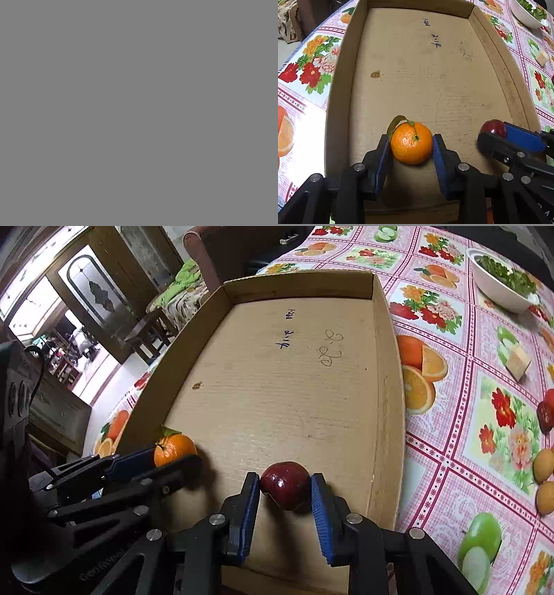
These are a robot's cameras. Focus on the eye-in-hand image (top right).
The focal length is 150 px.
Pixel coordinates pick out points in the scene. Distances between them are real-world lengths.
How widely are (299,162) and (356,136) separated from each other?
0.069 m

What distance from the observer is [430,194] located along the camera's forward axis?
0.393 ft

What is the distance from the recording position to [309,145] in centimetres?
11.7

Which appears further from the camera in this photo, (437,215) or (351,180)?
(437,215)

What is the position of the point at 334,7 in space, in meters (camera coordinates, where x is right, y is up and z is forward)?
(-0.693, 0.876, 0.912)

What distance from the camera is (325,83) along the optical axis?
0.145 metres

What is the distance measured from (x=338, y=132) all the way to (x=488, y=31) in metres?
0.253

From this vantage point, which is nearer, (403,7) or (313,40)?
(313,40)

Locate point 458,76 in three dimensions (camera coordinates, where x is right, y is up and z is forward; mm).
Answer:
(51, 42, 174)

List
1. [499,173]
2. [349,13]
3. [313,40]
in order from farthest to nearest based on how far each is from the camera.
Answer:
[349,13] > [313,40] > [499,173]

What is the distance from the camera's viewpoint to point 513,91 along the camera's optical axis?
169mm

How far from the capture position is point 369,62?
0.530 ft

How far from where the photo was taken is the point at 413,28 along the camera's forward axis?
19.7cm

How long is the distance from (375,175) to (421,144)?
0.042 m

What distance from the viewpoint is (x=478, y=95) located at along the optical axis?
0.170 metres

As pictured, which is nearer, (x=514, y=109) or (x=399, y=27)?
(x=514, y=109)

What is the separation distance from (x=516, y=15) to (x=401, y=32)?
1.210 feet

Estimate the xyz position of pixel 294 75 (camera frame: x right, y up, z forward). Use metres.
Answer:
(-0.153, 0.043, 0.140)

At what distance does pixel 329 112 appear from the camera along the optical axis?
9.9cm

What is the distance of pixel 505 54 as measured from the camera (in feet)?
0.576

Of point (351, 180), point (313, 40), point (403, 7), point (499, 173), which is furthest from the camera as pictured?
point (403, 7)

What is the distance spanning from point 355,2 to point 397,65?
0.194m

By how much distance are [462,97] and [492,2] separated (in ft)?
1.243
